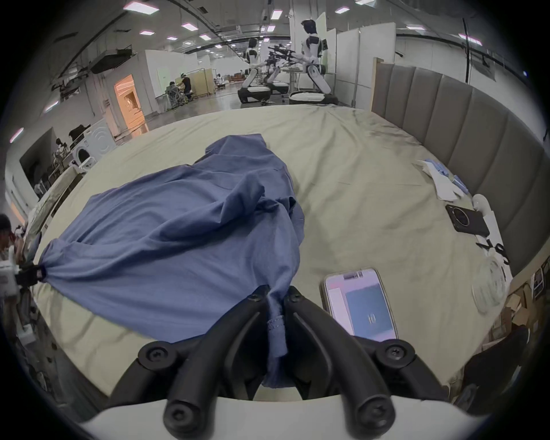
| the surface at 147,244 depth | 5.9 in |
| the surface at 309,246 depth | 7.9 in |
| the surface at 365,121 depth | 22.8 in |
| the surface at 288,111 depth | 25.5 in |
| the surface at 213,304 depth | 4.9 in |
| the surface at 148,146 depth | 20.8 in |
